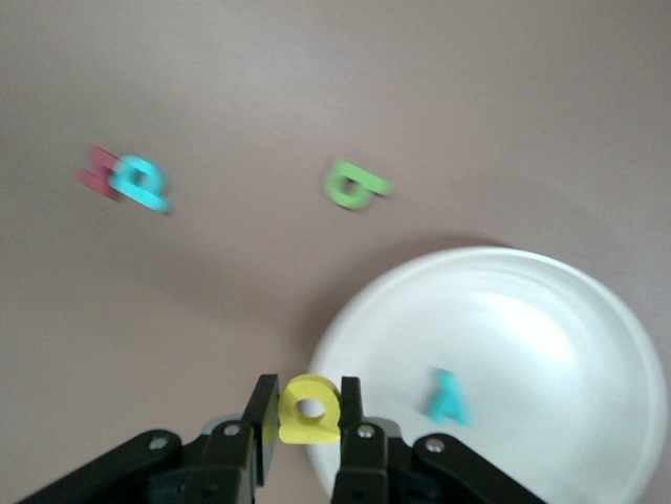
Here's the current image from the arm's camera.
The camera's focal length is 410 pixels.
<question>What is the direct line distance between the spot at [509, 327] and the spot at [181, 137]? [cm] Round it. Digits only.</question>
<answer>23</answer>
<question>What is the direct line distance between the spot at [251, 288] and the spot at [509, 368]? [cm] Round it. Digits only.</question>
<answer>17</answer>
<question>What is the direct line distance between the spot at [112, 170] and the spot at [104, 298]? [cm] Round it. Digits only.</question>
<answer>8</answer>
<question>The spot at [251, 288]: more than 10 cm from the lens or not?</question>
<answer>Yes</answer>
